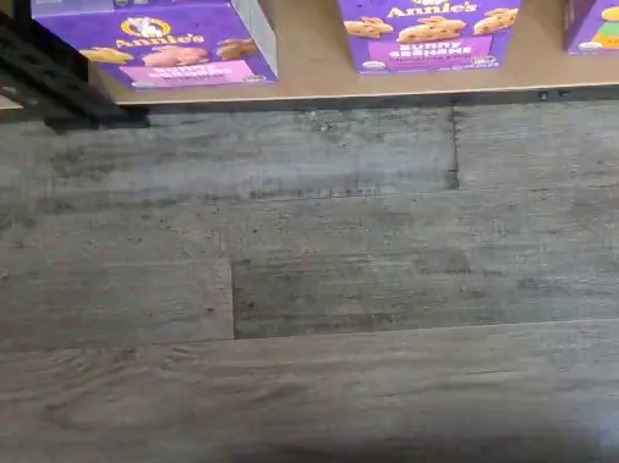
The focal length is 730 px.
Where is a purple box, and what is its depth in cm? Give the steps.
Location: (417, 18)
Edge pixels: (344, 19), (515, 19)
Size in pixels = 515 - 344 = 171 px
Physical size: about 13.5 cm
Distance from the camera = focal length * physical size / size in pixels = 730 * 13.5 / 171 = 57.6 cm
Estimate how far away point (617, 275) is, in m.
0.754
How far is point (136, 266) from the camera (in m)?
0.769
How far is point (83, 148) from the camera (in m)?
0.781
